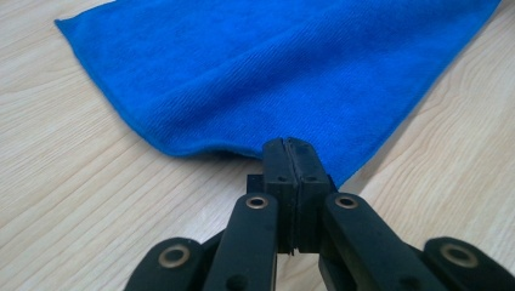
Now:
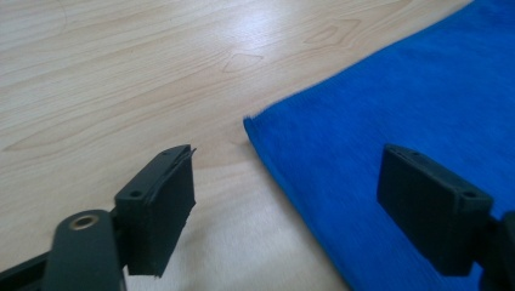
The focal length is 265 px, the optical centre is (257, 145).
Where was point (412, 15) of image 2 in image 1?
out of view
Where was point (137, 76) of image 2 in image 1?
out of view
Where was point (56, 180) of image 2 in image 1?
out of view
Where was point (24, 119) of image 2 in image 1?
out of view
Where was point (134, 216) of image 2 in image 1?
on the gripper
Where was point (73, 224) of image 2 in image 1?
on the gripper
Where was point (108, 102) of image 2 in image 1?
out of view
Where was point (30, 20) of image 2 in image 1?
out of view
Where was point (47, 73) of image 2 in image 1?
out of view
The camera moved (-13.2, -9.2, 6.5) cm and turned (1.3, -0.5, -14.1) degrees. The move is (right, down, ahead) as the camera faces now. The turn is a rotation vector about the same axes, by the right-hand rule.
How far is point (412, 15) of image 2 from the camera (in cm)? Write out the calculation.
Match in image 1: out of view, so can't triangulate
Depth by eye ≈ 23.2 cm
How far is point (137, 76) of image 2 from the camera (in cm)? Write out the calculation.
Match in image 1: out of view, so can't triangulate
Depth by eye ≈ 16.7 cm
